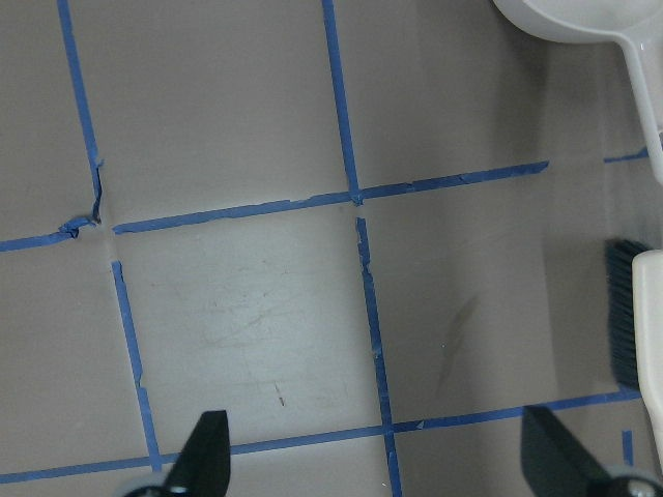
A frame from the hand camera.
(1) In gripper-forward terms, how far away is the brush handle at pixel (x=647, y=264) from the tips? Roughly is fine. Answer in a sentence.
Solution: In the pointing direction, the distance still to close between the jaws and the brush handle at pixel (x=647, y=264) is 26 cm.
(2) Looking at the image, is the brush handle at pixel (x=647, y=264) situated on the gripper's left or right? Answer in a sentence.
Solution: Measured against the claw, the brush handle at pixel (x=647, y=264) lies right.
